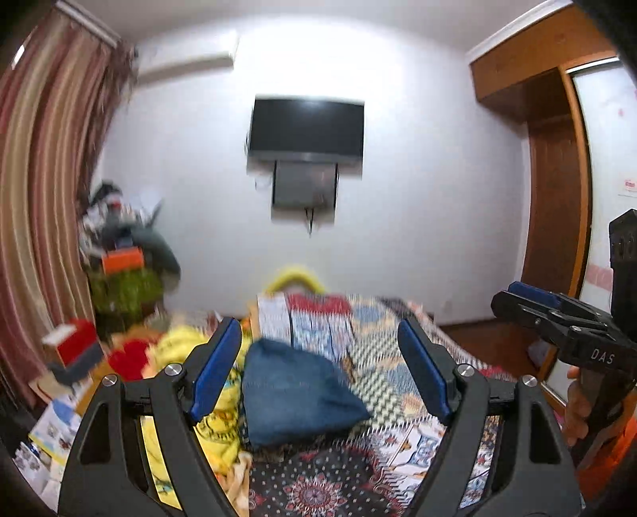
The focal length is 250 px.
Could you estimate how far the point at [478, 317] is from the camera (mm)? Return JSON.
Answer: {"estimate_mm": 1903}
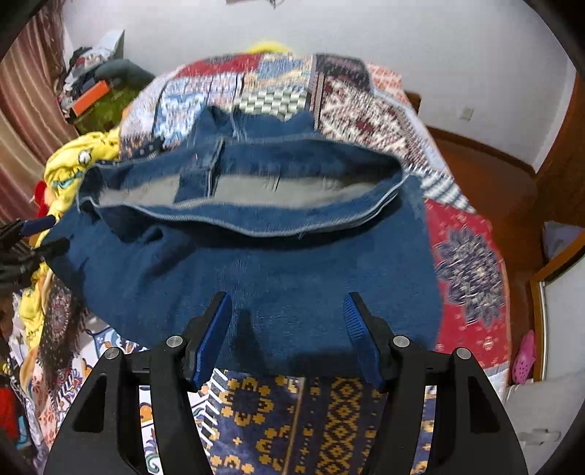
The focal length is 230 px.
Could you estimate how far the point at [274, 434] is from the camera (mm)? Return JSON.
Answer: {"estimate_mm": 123}
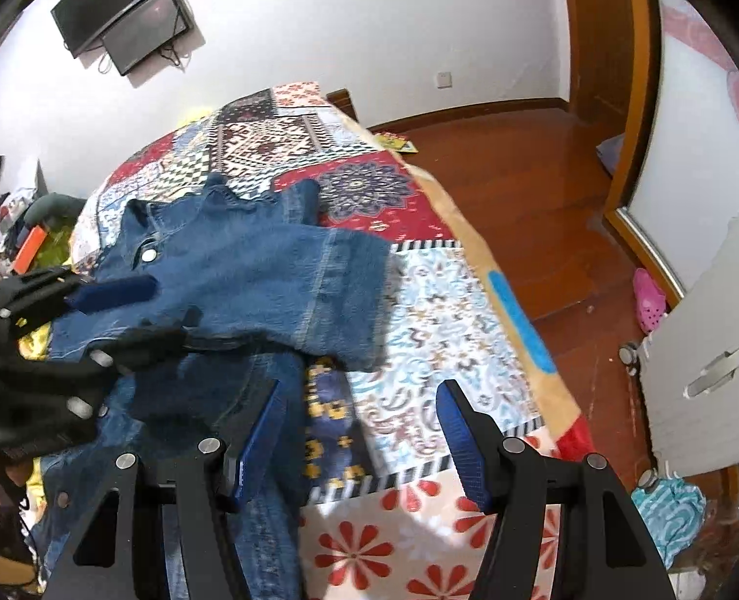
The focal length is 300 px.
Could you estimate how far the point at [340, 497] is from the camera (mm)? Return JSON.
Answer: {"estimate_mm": 136}
